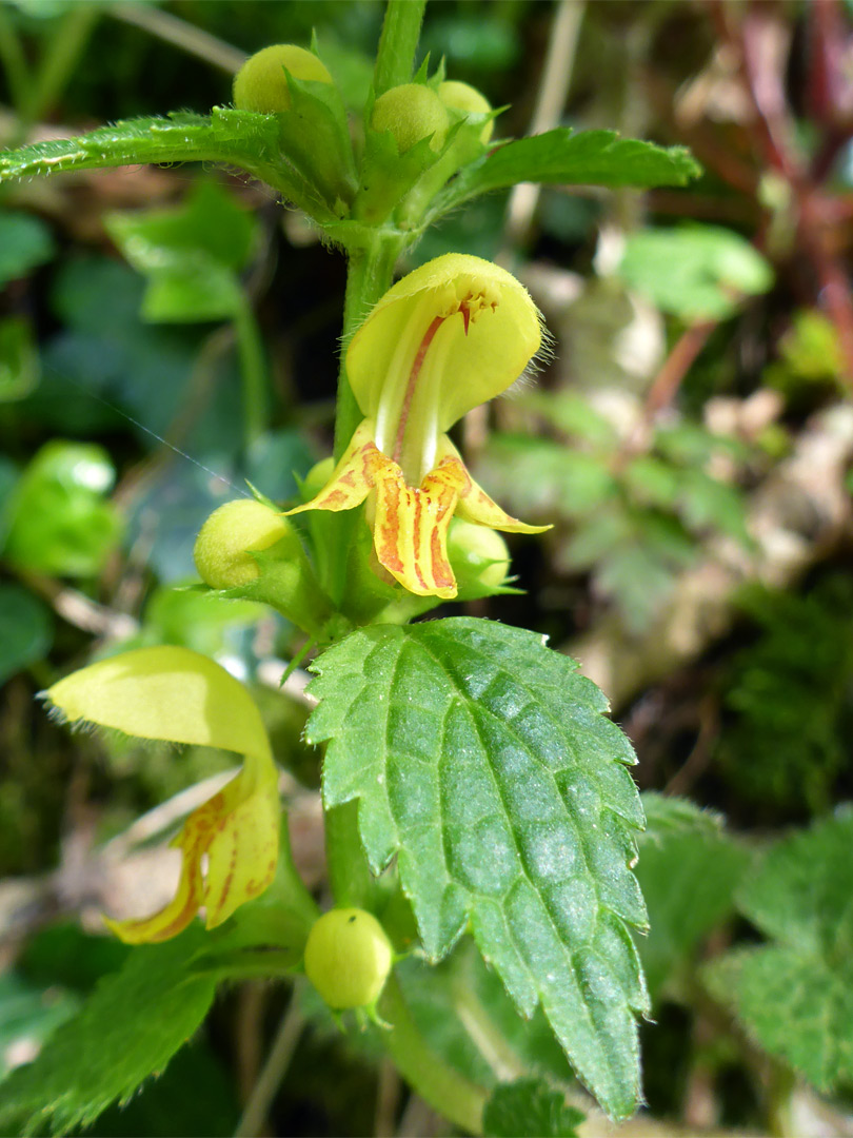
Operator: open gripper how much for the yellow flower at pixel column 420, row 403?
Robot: That'd be about 0.016 m.
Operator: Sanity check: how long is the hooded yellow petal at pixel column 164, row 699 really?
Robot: Best guess, 0.014 m.
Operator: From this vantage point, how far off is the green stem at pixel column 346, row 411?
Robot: It's roughly 0.087 m from the lens.
